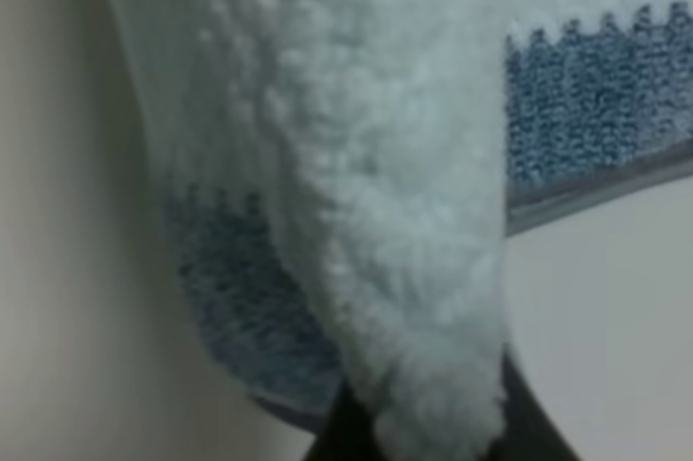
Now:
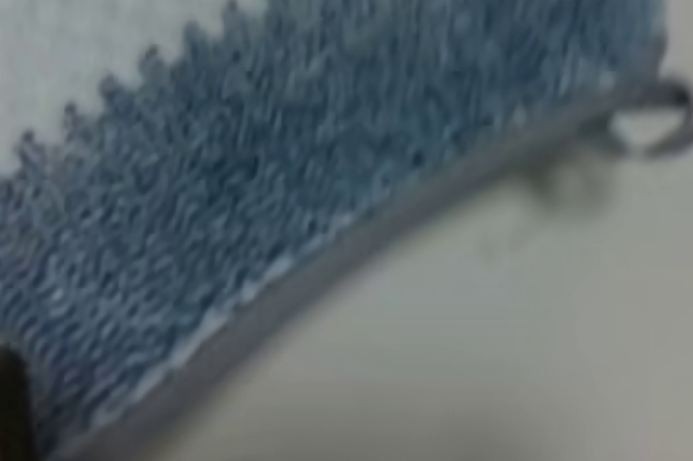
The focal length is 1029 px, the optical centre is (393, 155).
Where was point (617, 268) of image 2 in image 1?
out of view
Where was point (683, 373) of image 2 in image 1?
out of view
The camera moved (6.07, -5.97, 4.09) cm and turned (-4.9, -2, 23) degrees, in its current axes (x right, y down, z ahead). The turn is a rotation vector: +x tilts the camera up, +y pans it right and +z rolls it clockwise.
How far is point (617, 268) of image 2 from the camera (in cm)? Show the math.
Match in image 1: out of view, so can't triangulate
Depth ≈ 24.7 cm
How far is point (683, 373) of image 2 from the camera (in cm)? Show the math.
Match in image 1: out of view, so can't triangulate
Depth ≈ 26.1 cm
